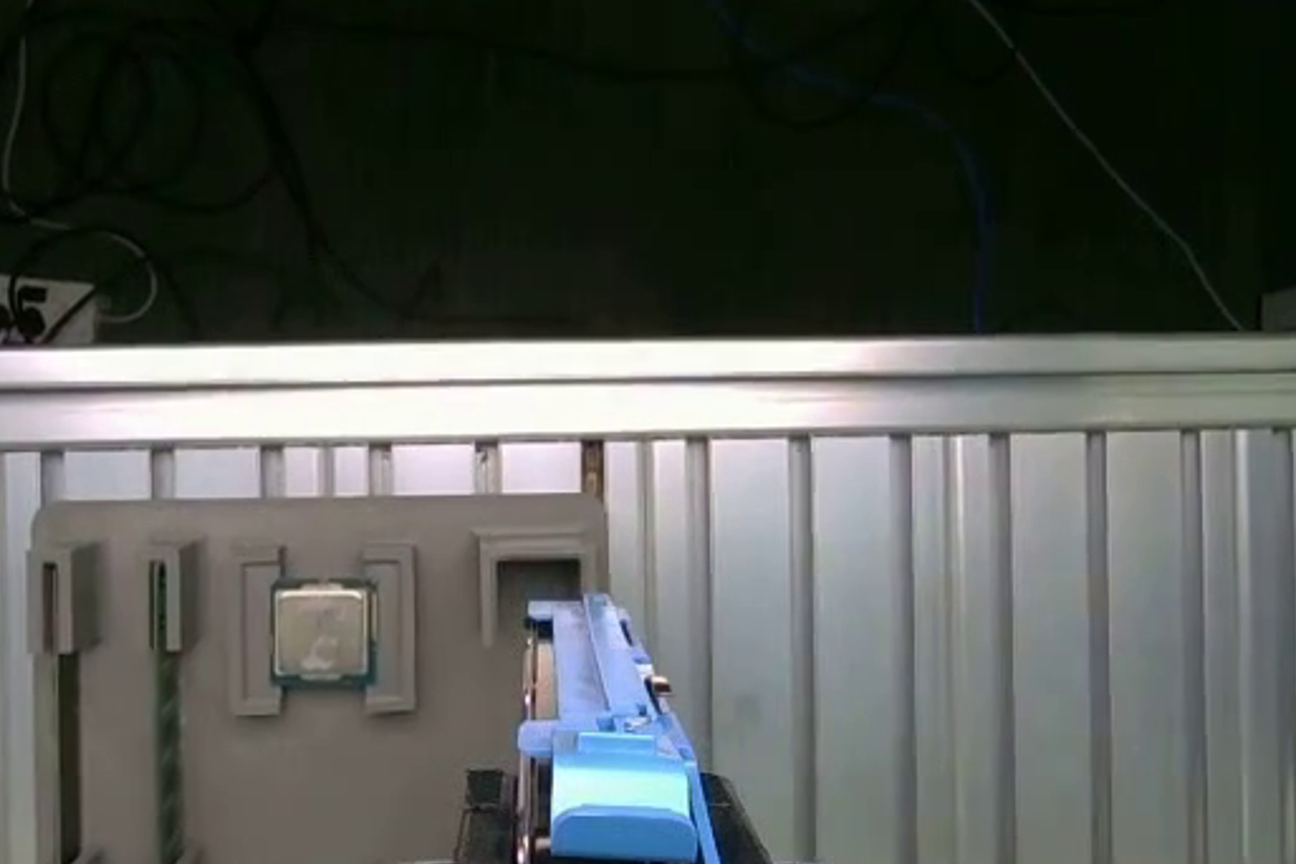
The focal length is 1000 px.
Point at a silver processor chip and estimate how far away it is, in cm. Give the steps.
Pixel: (324, 627)
Endpoints: (323, 582), (323, 683)
Size in pixels = 683 - 582 = 101 px
Physical size ~ 3.6 cm
Distance from the camera = focal length * physical size / size in pixels = 1000 * 3.6 / 101 = 35.6 cm
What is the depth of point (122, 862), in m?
0.355
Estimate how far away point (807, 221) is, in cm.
122.4
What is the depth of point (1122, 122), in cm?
125.4
